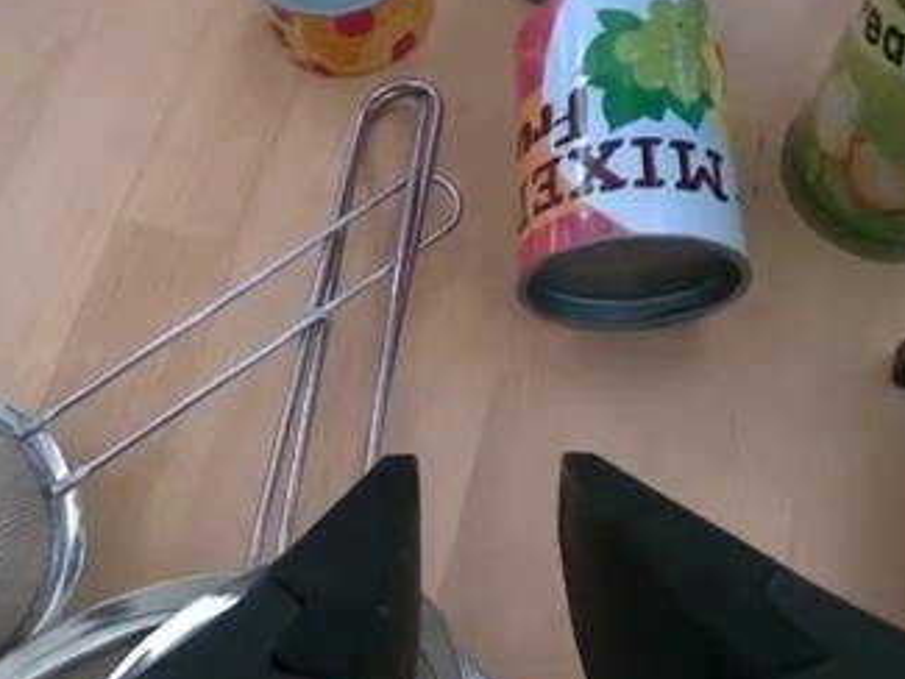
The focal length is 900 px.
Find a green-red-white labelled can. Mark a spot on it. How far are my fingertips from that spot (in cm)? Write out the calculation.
Where the fingertips would meet: at (500, 505), depth ≈ 10.9 cm
Green-red-white labelled can: at (633, 246), depth ≈ 23.5 cm
Ahead = object depth − fingertip depth = 23.5 − 10.9 = 12.6 cm
Right of the fingertips ≈ 4.7 cm
Down from the fingertips ≈ -4.6 cm
Straight-line distance = √(ahead² + right² + down²) = √(12.6² + 4.7² + (-4.6)²) = 14.2 cm
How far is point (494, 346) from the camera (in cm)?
28.5
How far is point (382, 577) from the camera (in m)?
0.072
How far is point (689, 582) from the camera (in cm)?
7.2
